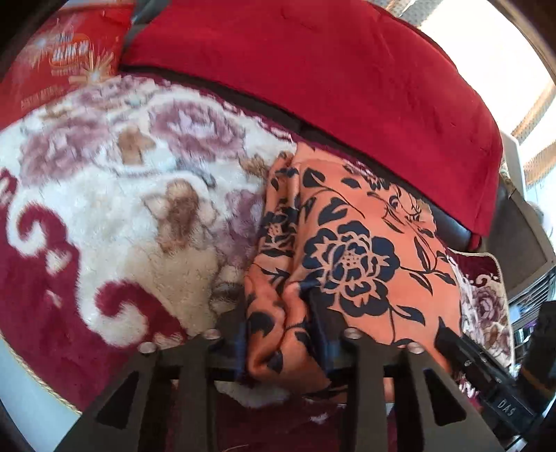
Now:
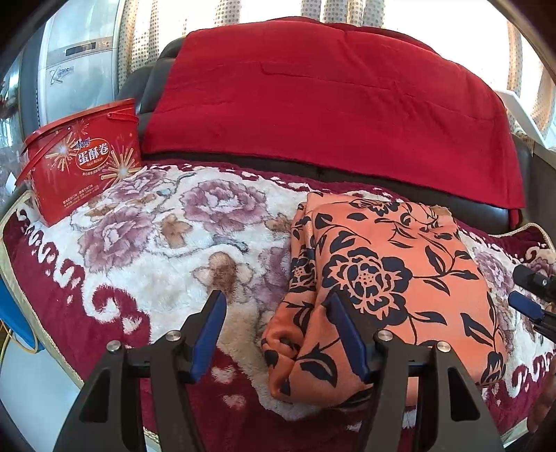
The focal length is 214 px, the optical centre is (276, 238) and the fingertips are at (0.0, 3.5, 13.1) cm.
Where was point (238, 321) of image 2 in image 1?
[191, 273]
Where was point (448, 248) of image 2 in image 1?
[430, 245]
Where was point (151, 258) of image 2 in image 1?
[97, 173]
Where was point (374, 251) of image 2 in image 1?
[366, 228]
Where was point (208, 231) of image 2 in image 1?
[173, 153]
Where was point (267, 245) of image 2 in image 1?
[238, 186]
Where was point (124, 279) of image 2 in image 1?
[58, 196]
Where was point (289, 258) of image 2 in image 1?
[263, 209]
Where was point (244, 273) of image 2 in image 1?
[206, 212]
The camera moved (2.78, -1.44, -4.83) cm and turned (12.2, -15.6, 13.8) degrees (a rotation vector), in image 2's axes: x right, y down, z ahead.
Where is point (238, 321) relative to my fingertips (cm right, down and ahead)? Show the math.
Match in image 1: (191, 273)
Lens distortion: small
Without the rotation = (191, 273) rotated by (-12.2, 15.6, -13.8) degrees = (266, 331)
Shift in x = 266 − 238 = 28 px
Pixels from centre = 266 − 276 = -10 px
Depth = (focal length × move right − pixels from centre × move ahead) ÷ shift = (214 × 2.78 − (-10) × (-4.83)) ÷ 28 = (594.92 − 48.3) ÷ 28 = 546.62 ÷ 28 = 19.5 cm
Right of the camera ≈ -3.7 cm
Down from the camera ≈ 8.1 cm
From the fingertips = (right, down, depth) − fingertips = (-3.7, 8.1, 19.5) − (0.0, 3.5, 13.1) = (-3.7, 4.6, 6.4) cm
If I closed now, would that point be between the fingertips? no
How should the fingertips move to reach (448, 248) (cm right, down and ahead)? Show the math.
Match in image 1: (430, 245)
Lens distortion: large, but it mostly cancels out here
Without the rotation = (430, 245) rotated by (-12.2, 15.6, -13.8) degrees = (548, 243)
Shift in x = 548 − 448 = 100 px
Pixels from centre = 548 − 276 = 272 px
Depth = (focal length × move right − pixels from centre × move ahead) ÷ shift = (214 × 2.78 − 272 × (-4.83)) ÷ 100 = (594.92 − (-1313.76)) ÷ 100 = 1908.68 ÷ 100 = 19.1 cm
Right of the camera ≈ 20.2 cm
Down from the camera ≈ 1.1 cm
From the fingertips = (right, down, depth) − fingertips = (20.2, 1.1, 19.1) − (0.0, 3.5, 13.1) = (20.2, -2.4, 6.0) cm
If I closed now, would that point be between the fingertips? no
